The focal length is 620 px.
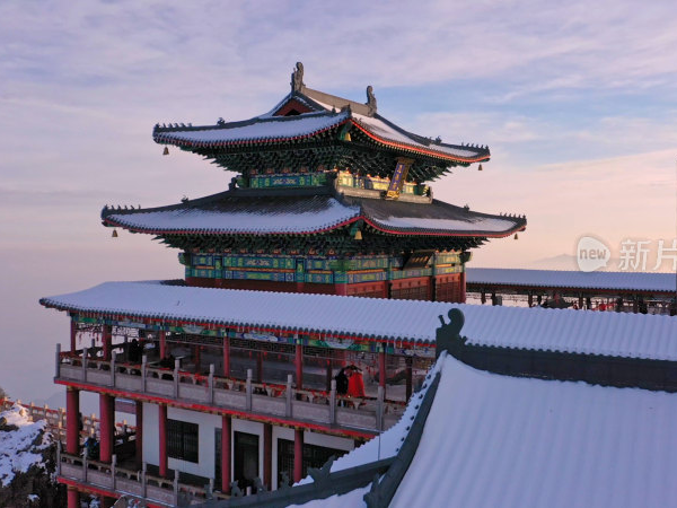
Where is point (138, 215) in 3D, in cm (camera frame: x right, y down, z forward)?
(-937, -183, 2976)

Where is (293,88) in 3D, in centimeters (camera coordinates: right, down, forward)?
(-216, -806, 3048)

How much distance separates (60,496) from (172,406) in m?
9.37

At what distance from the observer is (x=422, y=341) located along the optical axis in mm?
16178

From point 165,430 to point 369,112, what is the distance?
2045cm

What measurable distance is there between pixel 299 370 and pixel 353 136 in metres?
10.8

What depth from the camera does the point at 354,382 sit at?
1858 cm

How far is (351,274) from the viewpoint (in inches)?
963

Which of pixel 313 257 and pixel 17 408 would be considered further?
pixel 17 408

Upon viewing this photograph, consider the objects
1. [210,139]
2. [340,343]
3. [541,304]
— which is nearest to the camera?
[340,343]

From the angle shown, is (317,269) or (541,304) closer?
(317,269)

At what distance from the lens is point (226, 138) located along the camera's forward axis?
27753 millimetres

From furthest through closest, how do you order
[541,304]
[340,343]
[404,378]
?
[541,304], [404,378], [340,343]

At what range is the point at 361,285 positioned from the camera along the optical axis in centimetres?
2511

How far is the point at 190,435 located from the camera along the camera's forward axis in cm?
2245

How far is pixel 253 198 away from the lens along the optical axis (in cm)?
2898

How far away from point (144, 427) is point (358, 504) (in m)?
18.1

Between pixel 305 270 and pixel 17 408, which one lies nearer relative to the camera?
pixel 305 270

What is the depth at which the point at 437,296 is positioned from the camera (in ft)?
99.2

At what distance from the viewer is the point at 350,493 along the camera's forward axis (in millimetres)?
7392

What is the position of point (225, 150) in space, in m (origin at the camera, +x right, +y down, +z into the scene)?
(-5.17, -4.73, 28.82)

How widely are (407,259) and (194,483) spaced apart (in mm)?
12593

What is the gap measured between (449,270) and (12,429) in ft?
69.9
